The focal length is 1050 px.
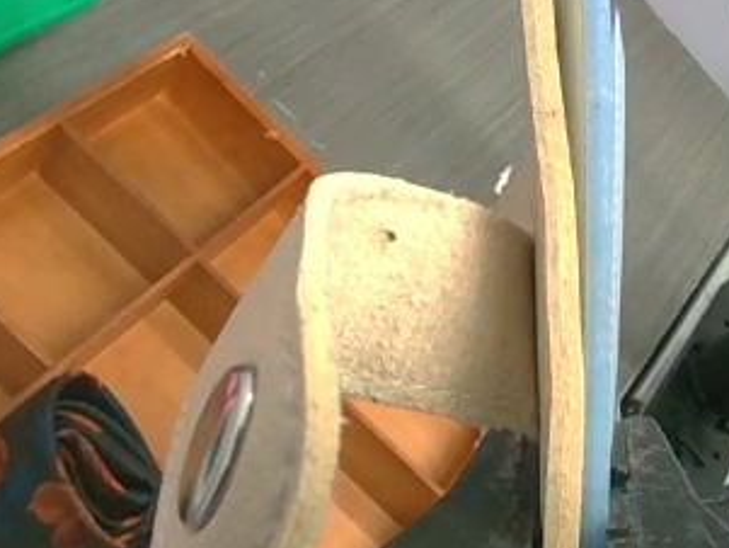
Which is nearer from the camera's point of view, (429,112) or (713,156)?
(429,112)

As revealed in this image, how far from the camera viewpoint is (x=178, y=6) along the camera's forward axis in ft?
2.037

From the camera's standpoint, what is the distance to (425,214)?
0.107m

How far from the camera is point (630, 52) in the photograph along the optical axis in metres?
0.818

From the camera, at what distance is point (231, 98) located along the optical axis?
0.552 m

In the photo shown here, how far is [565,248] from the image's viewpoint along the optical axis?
0.101 metres

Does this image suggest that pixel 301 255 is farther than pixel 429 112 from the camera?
No

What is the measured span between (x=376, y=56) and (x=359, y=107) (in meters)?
0.046

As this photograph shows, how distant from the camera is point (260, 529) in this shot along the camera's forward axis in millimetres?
97

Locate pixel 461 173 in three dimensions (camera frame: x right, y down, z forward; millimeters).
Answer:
(64, -63, 667)

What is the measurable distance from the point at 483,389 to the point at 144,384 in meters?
0.418

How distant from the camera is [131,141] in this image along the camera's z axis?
0.563 meters

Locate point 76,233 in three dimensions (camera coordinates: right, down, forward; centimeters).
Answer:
(-12.9, -1.8, 52.6)

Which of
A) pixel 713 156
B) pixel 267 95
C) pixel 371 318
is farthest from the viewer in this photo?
pixel 713 156

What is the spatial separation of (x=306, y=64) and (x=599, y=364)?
563 mm

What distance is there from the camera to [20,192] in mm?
522

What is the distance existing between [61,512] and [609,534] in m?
0.330
